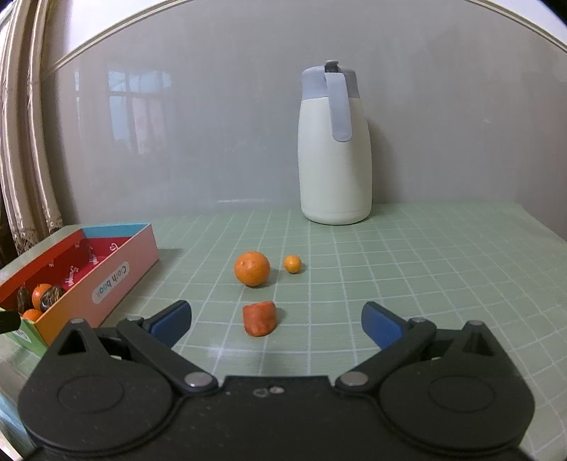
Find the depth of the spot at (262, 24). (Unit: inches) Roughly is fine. Roughly 16 in from the viewpoint.
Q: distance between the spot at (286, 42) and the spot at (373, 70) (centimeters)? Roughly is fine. Straight line: 19 cm.
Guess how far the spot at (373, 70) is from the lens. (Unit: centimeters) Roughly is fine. I'd estimate 43 cm.
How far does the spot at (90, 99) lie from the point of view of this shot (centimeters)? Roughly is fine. Its depth is about 51 cm.
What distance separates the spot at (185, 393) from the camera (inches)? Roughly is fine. Maybe 2 in.
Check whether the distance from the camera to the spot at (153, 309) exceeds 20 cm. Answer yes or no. Yes.
